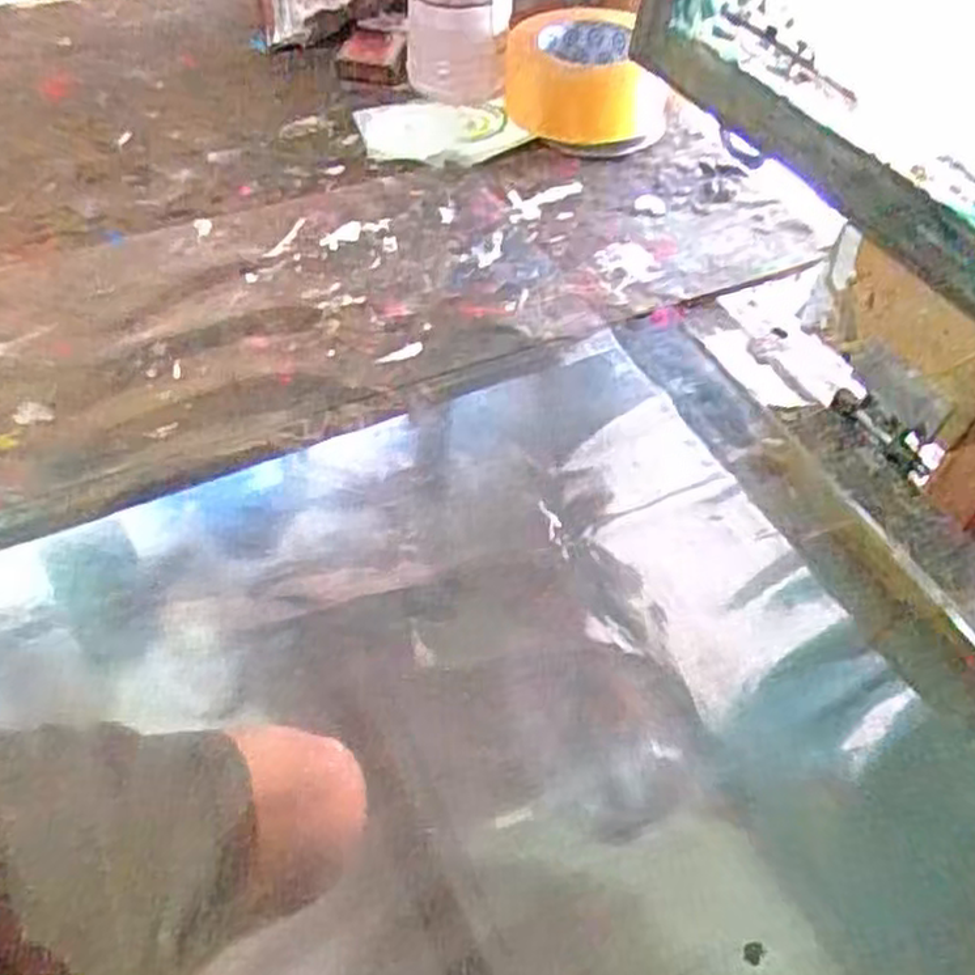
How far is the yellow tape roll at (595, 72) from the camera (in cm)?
71.8
